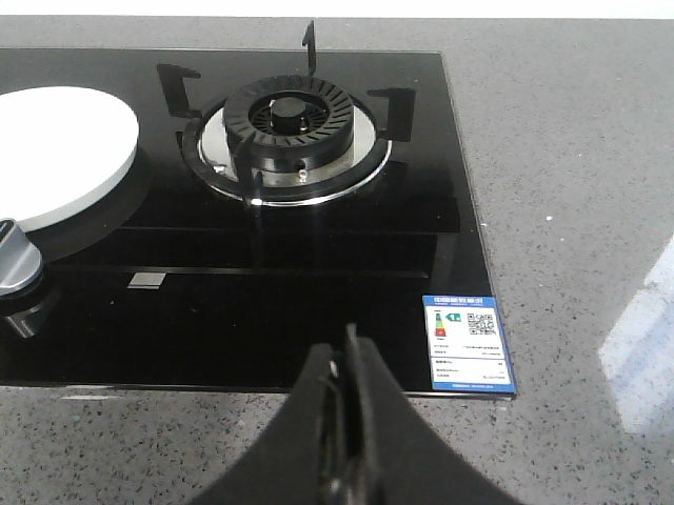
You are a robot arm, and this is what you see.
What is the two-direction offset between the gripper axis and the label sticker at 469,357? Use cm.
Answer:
7.6 to the right, 10.1 down
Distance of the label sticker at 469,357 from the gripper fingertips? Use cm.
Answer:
20.9
